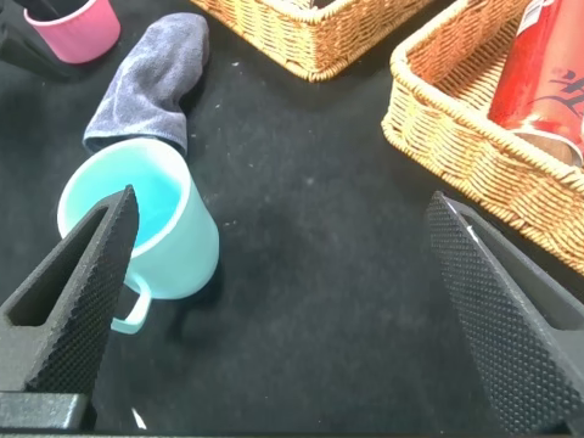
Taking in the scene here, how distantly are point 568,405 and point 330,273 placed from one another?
20.8cm

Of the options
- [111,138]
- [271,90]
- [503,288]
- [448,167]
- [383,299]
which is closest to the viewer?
[503,288]

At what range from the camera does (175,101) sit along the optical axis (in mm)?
357

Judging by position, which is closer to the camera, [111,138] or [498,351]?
[498,351]

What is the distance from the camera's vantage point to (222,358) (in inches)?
10.21

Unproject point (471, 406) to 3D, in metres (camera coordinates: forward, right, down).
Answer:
(0.230, 0.100, 0.105)

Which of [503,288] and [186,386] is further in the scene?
[186,386]

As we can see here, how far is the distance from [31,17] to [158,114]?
0.219m

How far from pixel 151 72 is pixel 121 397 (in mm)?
260

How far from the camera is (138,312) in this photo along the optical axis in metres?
0.253

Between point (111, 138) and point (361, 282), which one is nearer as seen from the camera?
point (361, 282)

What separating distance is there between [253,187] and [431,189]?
134mm

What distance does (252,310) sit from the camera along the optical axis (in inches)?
10.70

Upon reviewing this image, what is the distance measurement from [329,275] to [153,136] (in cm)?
17.7

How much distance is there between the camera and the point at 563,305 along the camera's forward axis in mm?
85

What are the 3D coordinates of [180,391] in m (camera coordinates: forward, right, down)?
(0.252, -0.073, 0.113)

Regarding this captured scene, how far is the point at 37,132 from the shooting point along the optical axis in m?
0.379

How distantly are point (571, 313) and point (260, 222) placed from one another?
0.234m

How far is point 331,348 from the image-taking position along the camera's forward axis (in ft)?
0.835

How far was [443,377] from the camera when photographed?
0.238 m

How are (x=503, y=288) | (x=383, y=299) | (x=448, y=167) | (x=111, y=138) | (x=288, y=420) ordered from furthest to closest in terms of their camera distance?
1. (x=111, y=138)
2. (x=448, y=167)
3. (x=383, y=299)
4. (x=288, y=420)
5. (x=503, y=288)

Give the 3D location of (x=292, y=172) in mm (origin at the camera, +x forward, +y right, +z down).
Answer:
(321, 0, -38)

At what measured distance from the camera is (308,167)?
0.322 meters
